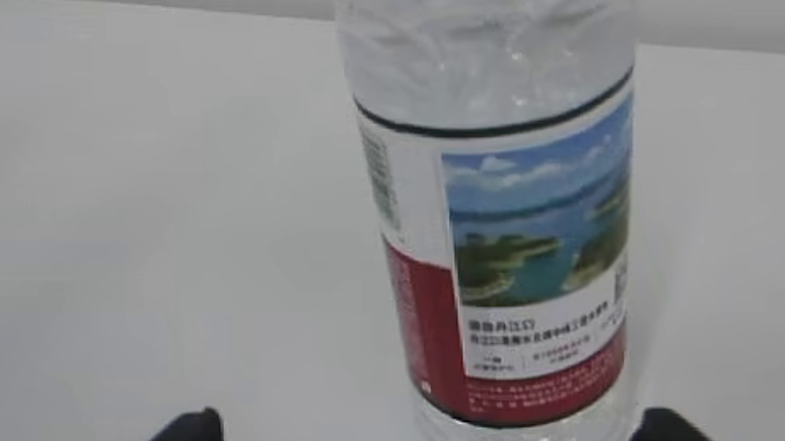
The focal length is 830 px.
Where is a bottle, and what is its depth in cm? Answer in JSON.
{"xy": [487, 0], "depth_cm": 15.7}
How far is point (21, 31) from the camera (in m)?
0.596
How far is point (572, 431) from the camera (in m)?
0.225
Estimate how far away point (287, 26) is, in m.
0.548
